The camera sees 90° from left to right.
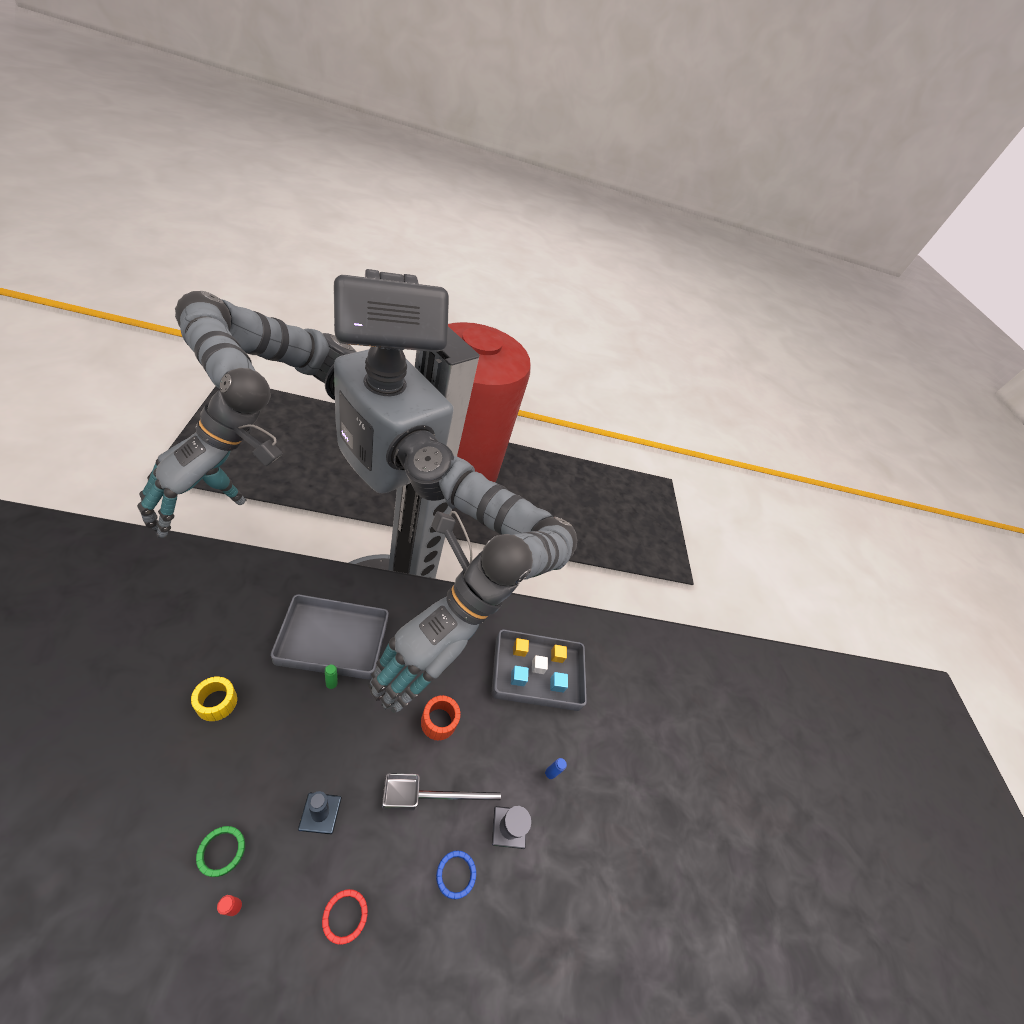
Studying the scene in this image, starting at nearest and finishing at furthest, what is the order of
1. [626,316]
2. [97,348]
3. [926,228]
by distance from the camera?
[97,348] < [626,316] < [926,228]

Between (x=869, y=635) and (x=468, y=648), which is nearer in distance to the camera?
(x=468, y=648)

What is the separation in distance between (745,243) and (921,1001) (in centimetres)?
682.5

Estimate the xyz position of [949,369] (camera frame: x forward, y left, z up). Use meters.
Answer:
(4.980, -4.288, 1.397)

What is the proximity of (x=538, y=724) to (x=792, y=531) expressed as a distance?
95.62 inches

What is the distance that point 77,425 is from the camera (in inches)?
84.33

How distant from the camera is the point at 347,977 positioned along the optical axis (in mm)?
678

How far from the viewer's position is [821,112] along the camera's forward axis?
17.788 feet

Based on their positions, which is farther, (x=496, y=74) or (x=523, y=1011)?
(x=496, y=74)

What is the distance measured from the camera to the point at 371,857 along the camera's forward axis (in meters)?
0.77

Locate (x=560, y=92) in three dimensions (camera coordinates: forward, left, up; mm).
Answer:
(5423, -518, 4478)

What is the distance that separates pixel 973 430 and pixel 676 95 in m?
4.44

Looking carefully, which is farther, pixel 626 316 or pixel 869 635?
pixel 626 316

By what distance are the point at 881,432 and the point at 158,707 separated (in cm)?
458.5

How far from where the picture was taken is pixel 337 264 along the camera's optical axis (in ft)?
11.39

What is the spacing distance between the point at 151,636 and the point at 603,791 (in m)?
0.84

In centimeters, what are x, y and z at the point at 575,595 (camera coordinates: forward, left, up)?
(220.3, -27.5, -36.2)

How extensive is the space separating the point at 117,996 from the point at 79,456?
2076 millimetres

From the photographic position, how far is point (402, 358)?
3.044 feet

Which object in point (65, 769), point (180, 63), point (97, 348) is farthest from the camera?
point (180, 63)

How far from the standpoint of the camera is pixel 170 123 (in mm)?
4263

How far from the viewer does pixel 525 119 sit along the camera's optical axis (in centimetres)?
561.6

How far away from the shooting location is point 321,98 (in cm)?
558.1
